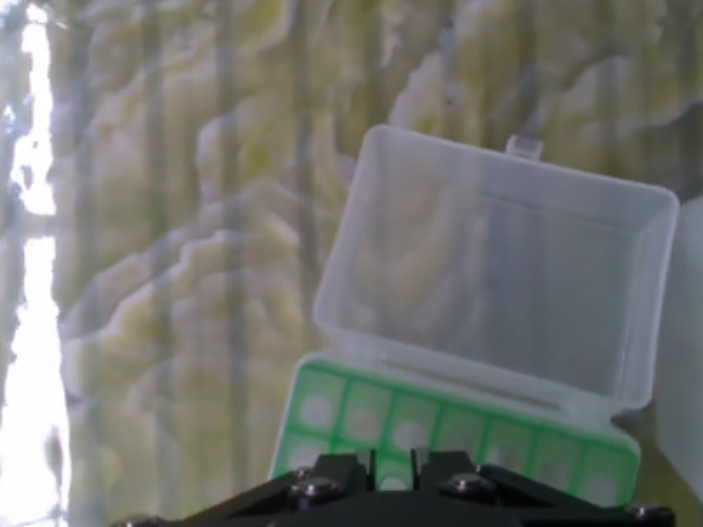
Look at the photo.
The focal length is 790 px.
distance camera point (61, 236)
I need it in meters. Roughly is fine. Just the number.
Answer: 0.44
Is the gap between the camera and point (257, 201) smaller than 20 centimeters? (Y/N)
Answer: N.
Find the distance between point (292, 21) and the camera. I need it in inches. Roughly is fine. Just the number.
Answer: 17
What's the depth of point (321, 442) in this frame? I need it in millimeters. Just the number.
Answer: 256
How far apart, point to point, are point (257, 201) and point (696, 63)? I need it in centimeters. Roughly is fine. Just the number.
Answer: 24
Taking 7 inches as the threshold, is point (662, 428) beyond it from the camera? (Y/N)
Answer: Y.
